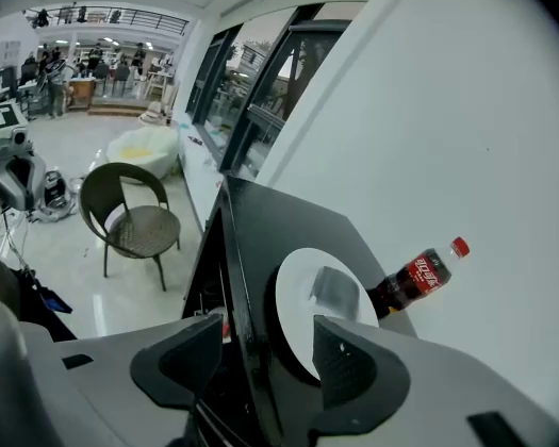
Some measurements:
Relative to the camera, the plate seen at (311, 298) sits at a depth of 14.4 centimetres.
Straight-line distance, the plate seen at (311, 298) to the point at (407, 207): 36.9 centimetres.
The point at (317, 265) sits 18.6 centimetres from the camera.
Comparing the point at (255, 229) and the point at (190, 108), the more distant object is the point at (190, 108).
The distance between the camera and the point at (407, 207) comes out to 34.9 centimetres.
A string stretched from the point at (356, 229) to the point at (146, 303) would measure 119.5 centimetres.
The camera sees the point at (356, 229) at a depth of 41.1 centimetres.
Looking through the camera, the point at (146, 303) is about 73.9 centimetres away.
